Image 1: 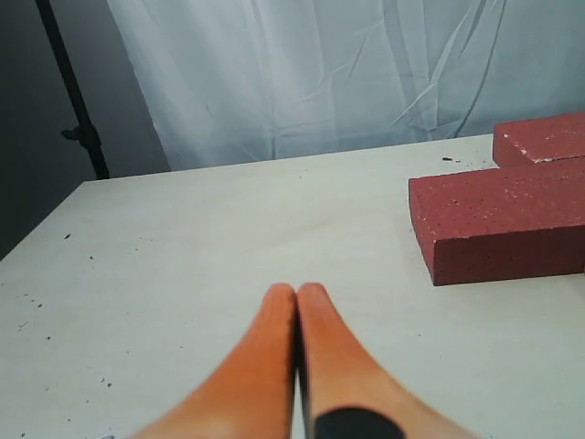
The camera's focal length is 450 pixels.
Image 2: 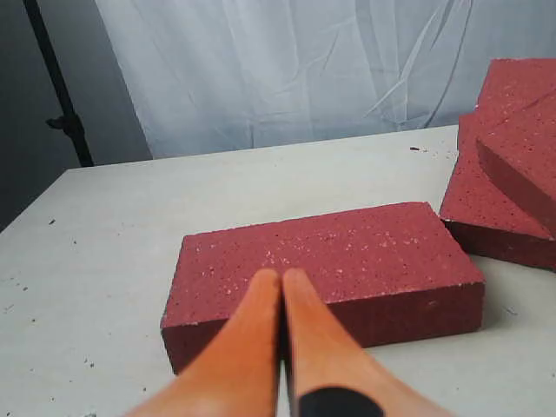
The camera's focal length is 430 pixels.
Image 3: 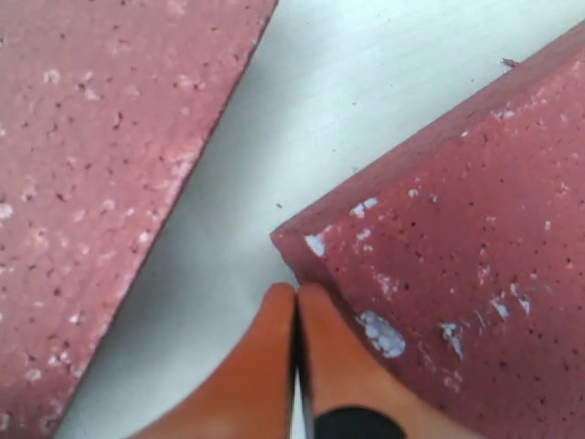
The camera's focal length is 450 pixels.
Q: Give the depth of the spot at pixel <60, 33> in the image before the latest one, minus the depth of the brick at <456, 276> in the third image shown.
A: 595 mm
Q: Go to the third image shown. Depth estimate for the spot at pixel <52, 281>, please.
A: 96 mm
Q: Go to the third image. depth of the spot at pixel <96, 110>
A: 100 mm
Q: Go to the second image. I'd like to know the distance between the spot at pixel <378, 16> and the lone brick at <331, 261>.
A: 428 mm
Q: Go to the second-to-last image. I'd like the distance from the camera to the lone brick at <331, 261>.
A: 350 mm
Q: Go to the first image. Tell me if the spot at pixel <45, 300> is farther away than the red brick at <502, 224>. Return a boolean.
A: true
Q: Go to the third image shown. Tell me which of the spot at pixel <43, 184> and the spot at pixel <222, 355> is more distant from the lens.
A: the spot at pixel <222, 355>
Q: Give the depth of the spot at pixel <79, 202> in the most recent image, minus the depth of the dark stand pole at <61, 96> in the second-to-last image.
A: -633 mm
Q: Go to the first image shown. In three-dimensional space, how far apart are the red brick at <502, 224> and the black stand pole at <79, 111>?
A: 656 mm
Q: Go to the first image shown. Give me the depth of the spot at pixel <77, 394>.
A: 359 mm
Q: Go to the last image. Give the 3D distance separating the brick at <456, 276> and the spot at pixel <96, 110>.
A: 97 mm
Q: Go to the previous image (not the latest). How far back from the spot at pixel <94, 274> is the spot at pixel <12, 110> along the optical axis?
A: 303 mm
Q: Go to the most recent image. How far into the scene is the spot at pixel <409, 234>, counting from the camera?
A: 116 mm
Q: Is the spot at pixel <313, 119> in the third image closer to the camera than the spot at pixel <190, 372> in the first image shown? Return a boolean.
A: true
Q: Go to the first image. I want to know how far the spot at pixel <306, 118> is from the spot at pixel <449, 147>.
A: 224 mm
